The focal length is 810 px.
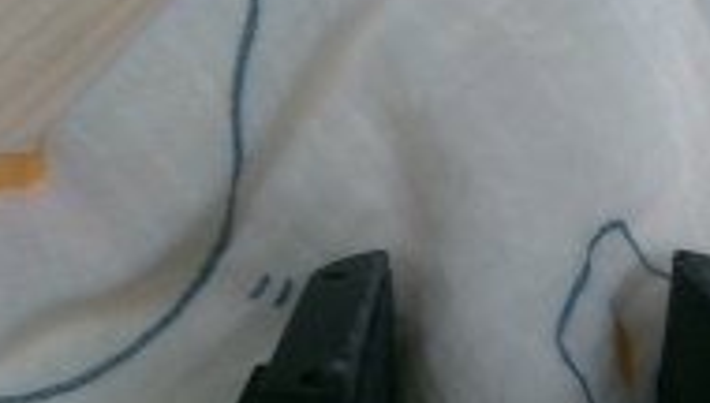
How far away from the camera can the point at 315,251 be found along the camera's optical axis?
101 mm

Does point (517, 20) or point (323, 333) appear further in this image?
point (517, 20)

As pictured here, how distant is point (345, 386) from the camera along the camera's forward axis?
7.0 centimetres

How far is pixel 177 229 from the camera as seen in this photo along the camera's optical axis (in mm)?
120

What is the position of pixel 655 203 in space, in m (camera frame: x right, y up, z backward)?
(0.037, 0.000, -0.096)

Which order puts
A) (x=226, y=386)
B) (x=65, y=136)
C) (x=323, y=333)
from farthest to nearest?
(x=65, y=136) > (x=226, y=386) > (x=323, y=333)

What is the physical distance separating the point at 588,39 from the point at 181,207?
6.2 centimetres

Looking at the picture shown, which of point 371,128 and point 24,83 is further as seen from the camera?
point 24,83

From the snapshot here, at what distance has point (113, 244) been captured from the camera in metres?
0.120

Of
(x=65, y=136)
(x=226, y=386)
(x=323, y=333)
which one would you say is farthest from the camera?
(x=65, y=136)

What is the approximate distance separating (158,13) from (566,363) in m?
0.082

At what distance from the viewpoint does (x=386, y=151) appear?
0.333 ft

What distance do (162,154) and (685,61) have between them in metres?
0.076

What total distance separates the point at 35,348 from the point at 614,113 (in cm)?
8.6

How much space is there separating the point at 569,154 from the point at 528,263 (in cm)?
1.5

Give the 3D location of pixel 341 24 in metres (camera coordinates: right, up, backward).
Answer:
(-0.001, 0.026, -0.123)

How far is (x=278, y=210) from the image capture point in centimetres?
10.3

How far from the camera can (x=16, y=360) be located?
11.9cm

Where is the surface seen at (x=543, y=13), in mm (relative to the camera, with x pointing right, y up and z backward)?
(25, 25, -107)

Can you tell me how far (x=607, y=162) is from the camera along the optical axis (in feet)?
0.320

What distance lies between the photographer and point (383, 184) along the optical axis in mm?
101

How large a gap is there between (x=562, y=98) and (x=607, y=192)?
13mm
